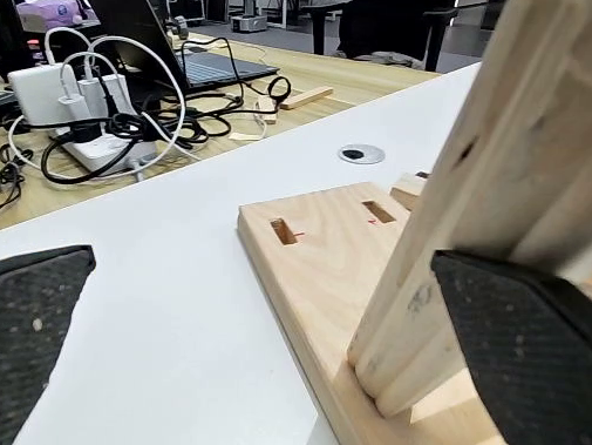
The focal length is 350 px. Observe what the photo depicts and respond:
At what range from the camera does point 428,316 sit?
4.37 inches

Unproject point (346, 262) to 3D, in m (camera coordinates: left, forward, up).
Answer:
(-0.038, 0.270, -0.030)

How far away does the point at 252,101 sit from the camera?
0.710 metres

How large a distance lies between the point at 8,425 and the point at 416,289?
104mm

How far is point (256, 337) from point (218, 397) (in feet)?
0.158

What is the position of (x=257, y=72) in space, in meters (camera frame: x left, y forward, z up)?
(0.092, 0.849, 0.347)

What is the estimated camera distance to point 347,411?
0.174m

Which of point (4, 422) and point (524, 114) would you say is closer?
point (4, 422)

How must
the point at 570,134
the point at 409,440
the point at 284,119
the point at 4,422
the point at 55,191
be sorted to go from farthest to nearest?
the point at 284,119, the point at 55,191, the point at 409,440, the point at 570,134, the point at 4,422

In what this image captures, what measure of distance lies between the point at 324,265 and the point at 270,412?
0.357ft

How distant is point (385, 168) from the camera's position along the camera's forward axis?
0.467 m

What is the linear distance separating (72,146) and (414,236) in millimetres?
501

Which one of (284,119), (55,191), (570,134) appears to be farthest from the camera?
(284,119)

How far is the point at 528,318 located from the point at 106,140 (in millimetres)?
525

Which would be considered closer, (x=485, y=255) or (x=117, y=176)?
(x=485, y=255)

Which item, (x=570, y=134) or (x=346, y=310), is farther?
(x=346, y=310)

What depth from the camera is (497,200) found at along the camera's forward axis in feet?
0.297

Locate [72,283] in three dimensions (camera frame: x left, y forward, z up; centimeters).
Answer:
(5.3, 7.9, -1.4)

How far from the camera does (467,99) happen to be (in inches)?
3.88

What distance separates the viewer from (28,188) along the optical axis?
1.365ft

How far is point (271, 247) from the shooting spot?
11.14 inches

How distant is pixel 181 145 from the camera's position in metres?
0.481

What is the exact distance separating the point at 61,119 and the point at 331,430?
0.496m
